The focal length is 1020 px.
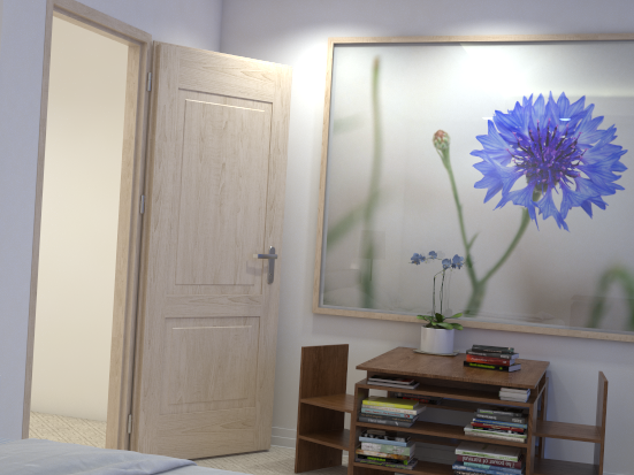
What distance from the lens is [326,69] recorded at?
5.40 metres

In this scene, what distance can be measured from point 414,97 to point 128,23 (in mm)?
1568

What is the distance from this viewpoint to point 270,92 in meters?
5.24

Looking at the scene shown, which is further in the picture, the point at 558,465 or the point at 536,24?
the point at 536,24

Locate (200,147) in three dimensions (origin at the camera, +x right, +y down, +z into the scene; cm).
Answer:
(-57, -44, 494)

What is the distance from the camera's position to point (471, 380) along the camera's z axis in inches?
170

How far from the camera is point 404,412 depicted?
14.4 feet

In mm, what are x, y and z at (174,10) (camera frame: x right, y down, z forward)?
(-707, -1125, 4998)

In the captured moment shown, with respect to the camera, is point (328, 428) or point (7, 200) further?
point (328, 428)

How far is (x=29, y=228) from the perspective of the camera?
151 inches

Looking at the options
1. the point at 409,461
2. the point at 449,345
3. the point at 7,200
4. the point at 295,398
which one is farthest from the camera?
the point at 295,398

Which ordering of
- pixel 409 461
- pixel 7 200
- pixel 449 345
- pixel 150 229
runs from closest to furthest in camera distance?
pixel 7 200, pixel 409 461, pixel 150 229, pixel 449 345

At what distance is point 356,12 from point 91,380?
255 cm

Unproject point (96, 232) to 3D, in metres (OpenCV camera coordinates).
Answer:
(-1.28, -0.03, 5.81)

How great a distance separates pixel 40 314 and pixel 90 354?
1.32ft

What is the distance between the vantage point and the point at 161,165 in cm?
479

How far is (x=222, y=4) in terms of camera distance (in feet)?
18.4

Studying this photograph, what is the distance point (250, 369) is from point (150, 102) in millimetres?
1469

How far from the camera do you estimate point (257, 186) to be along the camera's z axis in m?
5.21

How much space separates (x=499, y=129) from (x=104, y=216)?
2257mm

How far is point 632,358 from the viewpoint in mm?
5012

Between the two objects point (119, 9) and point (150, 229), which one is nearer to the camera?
point (119, 9)

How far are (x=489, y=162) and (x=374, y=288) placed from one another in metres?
0.86
